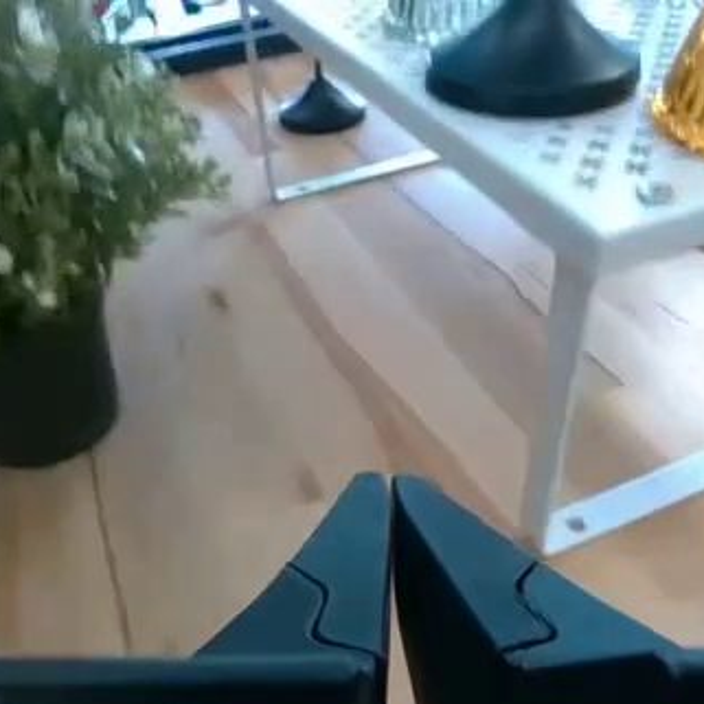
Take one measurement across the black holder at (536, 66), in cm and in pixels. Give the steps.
Real size: about 6.2 cm
Opposite edges: (433, 59), (637, 59)
Size in the image = 637 - 433 = 204 px
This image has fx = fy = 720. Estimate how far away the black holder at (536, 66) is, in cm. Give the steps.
Depth = focal length * real size / size in the image = 720 * 6.2 / 204 = 21.9 cm
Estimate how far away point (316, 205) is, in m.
0.470
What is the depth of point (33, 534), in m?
0.290
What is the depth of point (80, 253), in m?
0.222
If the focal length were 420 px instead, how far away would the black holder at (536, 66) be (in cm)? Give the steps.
Depth = focal length * real size / size in the image = 420 * 6.2 / 204 = 12.8 cm
